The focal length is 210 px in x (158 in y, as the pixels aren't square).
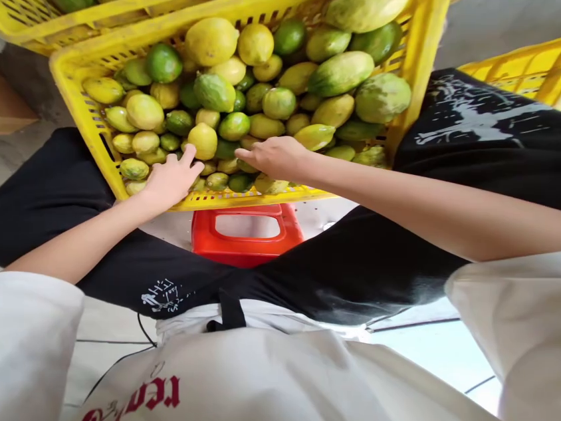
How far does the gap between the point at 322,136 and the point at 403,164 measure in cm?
11.0

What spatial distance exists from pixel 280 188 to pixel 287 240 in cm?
18.5

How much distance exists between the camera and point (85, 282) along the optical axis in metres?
0.229

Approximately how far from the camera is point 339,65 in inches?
11.54

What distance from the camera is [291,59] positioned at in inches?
13.59

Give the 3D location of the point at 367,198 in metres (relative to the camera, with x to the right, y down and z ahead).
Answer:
(0.075, -0.015, 0.239)

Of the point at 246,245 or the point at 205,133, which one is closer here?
the point at 205,133

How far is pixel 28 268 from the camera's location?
14.5 centimetres

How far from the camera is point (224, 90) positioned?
27.4cm

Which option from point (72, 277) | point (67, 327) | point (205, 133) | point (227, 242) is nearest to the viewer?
point (67, 327)

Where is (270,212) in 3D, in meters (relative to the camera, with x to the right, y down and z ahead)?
(-0.030, 0.006, 0.601)

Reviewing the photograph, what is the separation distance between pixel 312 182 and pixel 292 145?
0.232 feet

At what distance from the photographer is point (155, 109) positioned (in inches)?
11.08

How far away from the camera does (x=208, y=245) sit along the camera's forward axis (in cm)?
43.6

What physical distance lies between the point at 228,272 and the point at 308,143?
0.310 meters

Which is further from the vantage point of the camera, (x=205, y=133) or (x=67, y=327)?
(x=205, y=133)

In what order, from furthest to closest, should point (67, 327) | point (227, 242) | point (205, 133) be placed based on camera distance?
point (227, 242) > point (205, 133) > point (67, 327)

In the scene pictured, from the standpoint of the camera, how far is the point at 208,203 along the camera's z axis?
1.244 feet

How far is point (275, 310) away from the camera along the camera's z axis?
0.306 metres

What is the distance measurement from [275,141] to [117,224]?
0.826 feet

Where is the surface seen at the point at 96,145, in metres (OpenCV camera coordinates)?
(-0.308, -0.151, 0.272)

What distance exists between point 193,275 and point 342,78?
423 millimetres
